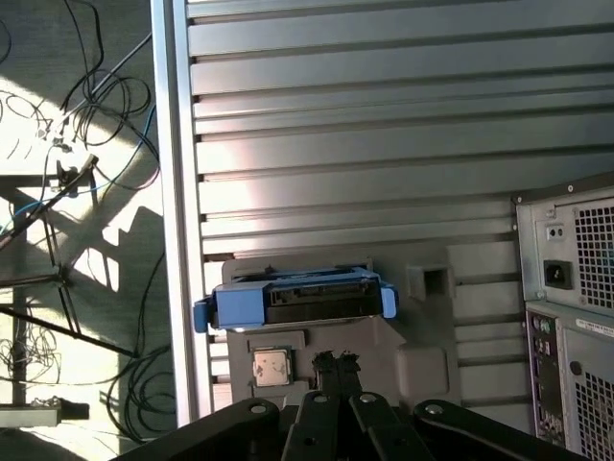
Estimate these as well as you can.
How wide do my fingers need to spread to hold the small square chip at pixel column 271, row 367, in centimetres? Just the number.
3.5
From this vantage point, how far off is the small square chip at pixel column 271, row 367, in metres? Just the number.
0.349
